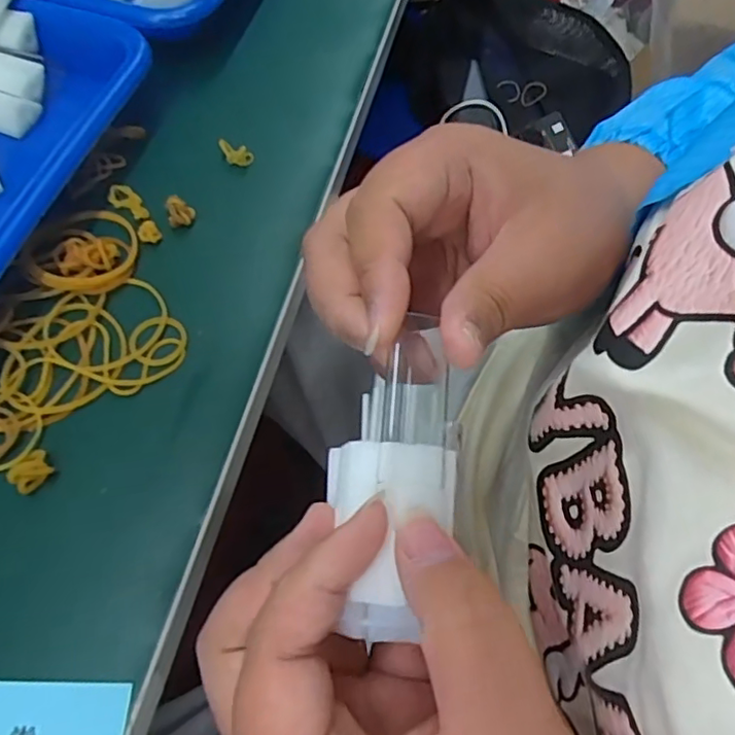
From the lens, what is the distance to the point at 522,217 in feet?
0.681

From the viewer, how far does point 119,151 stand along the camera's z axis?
28.3cm

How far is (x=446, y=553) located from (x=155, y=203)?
20.0cm

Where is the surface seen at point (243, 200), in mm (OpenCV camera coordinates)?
(-58, -78, 282)

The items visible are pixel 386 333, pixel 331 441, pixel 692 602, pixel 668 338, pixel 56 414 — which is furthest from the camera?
pixel 331 441

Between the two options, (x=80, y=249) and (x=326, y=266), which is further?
(x=80, y=249)

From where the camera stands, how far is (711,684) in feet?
0.431

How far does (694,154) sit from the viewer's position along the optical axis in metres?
0.208

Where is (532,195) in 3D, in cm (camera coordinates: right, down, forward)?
(5.8, -6.1, 20.9)

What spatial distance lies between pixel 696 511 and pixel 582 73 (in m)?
0.691

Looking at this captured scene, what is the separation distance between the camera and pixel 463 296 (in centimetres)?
19.2

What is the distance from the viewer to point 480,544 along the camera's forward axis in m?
0.291

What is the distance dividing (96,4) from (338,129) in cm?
13.1

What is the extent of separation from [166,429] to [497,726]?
0.150 metres

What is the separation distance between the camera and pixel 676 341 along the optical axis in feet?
0.525

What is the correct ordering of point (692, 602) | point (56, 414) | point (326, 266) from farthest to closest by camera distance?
point (56, 414)
point (326, 266)
point (692, 602)

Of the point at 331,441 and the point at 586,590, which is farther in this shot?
the point at 331,441

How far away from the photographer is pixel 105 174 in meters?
0.278

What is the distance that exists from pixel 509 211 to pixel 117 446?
0.165 m

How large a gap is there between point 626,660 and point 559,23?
0.747 meters

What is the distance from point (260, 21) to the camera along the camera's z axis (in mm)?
343

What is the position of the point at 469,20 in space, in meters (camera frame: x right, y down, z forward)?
(0.123, -0.418, 0.710)

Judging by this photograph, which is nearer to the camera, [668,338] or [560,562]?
[668,338]
